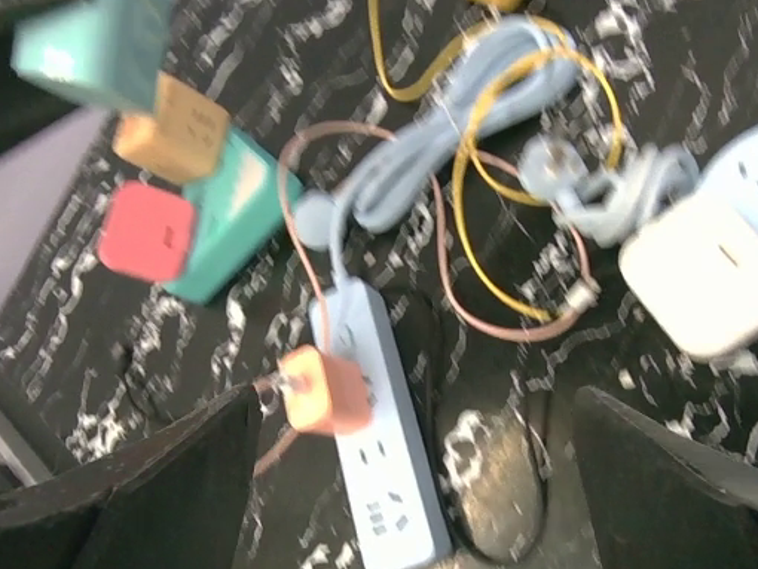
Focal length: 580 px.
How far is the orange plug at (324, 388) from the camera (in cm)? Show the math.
Real size ≈ 4.6 cm
Opposite edges: (321, 351), (329, 435)
Size in the image = √((329 − 321)² + (435 − 351)²) = 84 px
Depth = focal length × real size / size in the image = 580 × 4.6 / 84 = 31.8 cm
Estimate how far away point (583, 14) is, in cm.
37.8
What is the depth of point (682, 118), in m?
0.328
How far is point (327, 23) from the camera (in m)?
0.494
